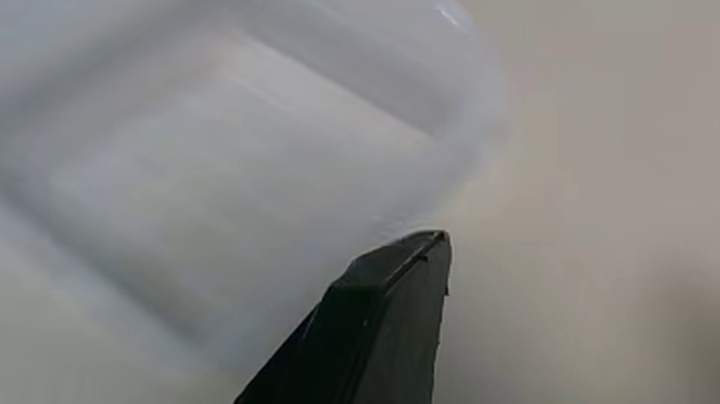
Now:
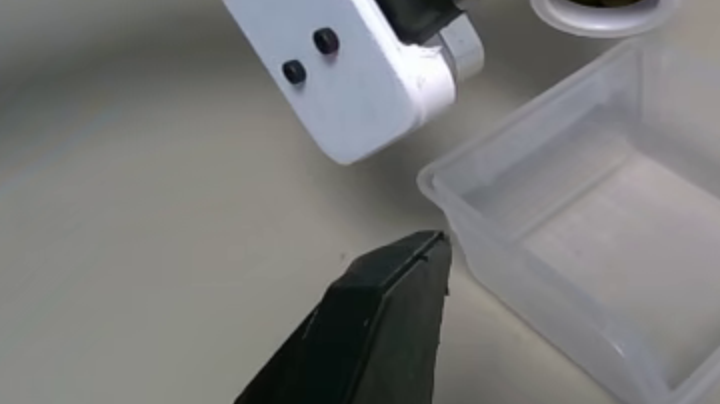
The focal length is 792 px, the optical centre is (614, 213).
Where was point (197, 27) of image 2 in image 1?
out of view
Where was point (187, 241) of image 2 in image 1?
out of view
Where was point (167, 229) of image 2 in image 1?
out of view
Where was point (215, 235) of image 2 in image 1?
out of view
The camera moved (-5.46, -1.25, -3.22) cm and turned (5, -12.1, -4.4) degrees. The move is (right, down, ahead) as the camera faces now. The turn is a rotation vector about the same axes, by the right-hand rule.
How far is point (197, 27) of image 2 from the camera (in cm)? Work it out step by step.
In image 1: out of view, so can't triangulate
Depth ≈ 43.2 cm
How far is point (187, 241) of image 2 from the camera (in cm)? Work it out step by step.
In image 1: out of view, so can't triangulate
Depth ≈ 31.2 cm
